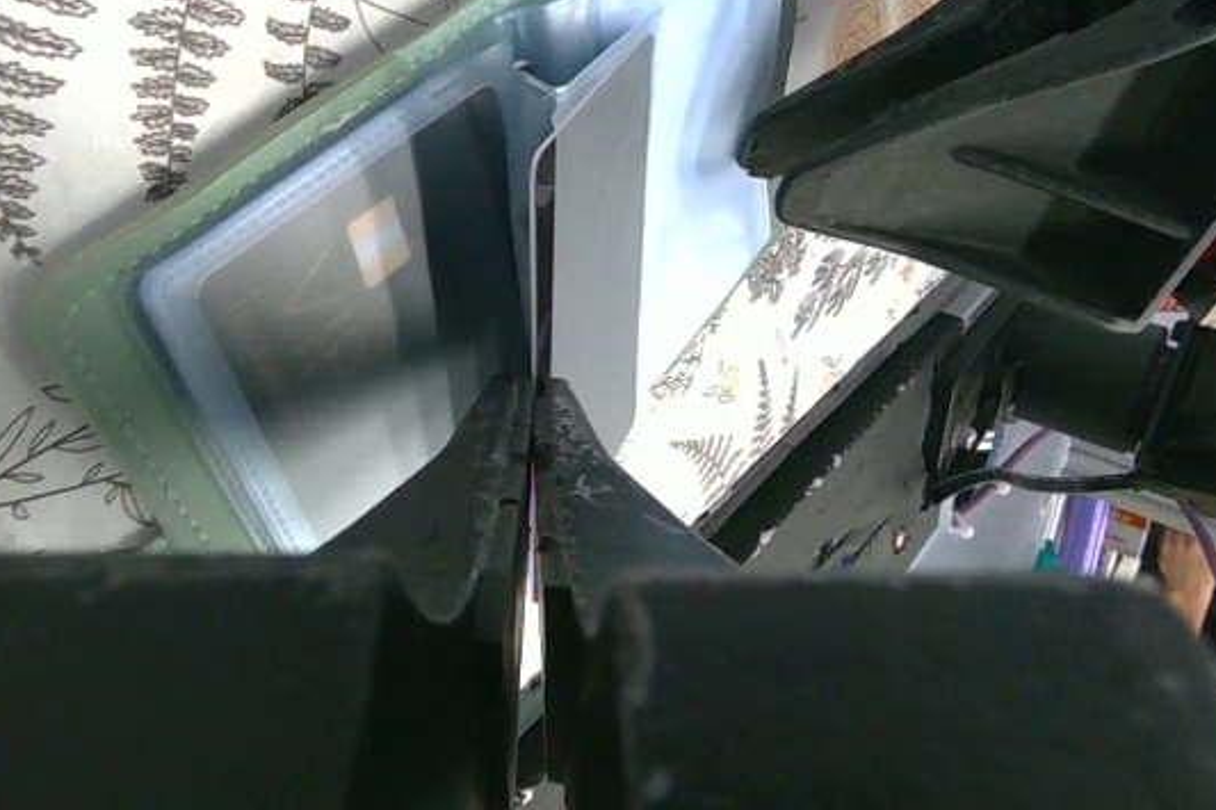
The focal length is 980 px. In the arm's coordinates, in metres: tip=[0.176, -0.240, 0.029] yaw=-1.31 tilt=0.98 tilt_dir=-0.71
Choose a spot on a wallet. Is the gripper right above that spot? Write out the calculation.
Wallet: pixel (493, 217)
Where the gripper would land: (459, 367)
Offset right in the picture ≈ 0.007 m
Offset up in the picture ≈ 0.024 m
Picture right, in the arm's axes = (cos(yaw), sin(yaw)) = (cos(-1.31), sin(-1.31)) = (0.258, -0.966)
Picture up, in the arm's axes = (-sin(yaw), cos(yaw)) = (0.966, 0.258)
Move = offset right × picture right + offset up × picture up = 0.007 × (0.258, -0.966) + 0.024 × (0.966, 0.258) = (0.025, -0.001) m
Goal = tip + move = (0.176, -0.240) + (0.025, -0.001) = (0.201, -0.241) m
Length of the move = √(0.025² + (-0.001)²) = 0.025 m
Lined up (within 0.02 m)? 0.025 ≥ 0.02, so no
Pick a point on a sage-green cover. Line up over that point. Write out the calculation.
Sage-green cover: pixel (85, 318)
Where the gripper would land: (459, 367)
Offset right in the picture ≈ -0.055 m
Offset up in the picture ≈ 0.027 m
Picture right, in the arm's axes = (cos(yaw), sin(yaw)) = (cos(-1.31), sin(-1.31)) = (0.258, -0.966)
Picture up, in the arm's axes = (-sin(yaw), cos(yaw)) = (0.966, 0.258)
Move = offset right × picture right + offset up × picture up = -0.055 × (0.258, -0.966) + 0.027 × (0.966, 0.258) = (0.012, 0.060) m
Goal = tip + move = (0.176, -0.240) + (0.012, 0.060) = (0.188, -0.180) m
Length of the move = √(0.012² + 0.060²) = 0.061 m
Lined up to begin with (within 0.02 m)? 0.061 ≥ 0.02, so no
